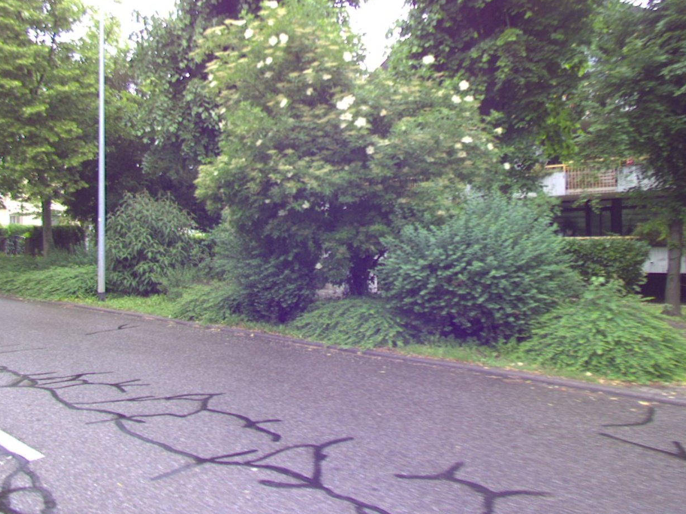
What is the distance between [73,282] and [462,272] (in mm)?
10900

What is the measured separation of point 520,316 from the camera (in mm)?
7755

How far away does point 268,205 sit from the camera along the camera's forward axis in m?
8.75

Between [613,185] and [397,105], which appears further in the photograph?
[613,185]

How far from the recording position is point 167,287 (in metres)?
13.3

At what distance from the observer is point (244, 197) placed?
888cm

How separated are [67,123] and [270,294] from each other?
9.62 meters

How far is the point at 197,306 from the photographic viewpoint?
1064cm

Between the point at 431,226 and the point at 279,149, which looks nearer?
the point at 431,226

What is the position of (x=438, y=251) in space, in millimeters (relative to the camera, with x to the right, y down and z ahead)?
(1293, -72, 7652)

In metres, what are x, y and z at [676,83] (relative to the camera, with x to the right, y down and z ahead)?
(5.41, -2.75, 9.26)

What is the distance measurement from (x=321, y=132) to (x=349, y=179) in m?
0.96

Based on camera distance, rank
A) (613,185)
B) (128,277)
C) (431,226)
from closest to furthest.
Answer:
1. (431,226)
2. (128,277)
3. (613,185)

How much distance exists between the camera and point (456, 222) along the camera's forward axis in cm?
828

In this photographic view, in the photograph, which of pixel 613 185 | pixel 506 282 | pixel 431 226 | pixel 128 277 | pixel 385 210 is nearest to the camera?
pixel 506 282

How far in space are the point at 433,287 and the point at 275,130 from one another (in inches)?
132

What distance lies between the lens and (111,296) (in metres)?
14.7

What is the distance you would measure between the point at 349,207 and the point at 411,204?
1.33 meters

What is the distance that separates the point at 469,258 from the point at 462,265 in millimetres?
134

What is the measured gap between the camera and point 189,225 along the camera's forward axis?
15.3 metres

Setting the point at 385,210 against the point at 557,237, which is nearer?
the point at 557,237

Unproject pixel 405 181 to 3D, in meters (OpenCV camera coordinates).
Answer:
(0.97, -1.13, 8.71)

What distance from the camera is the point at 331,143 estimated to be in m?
8.71
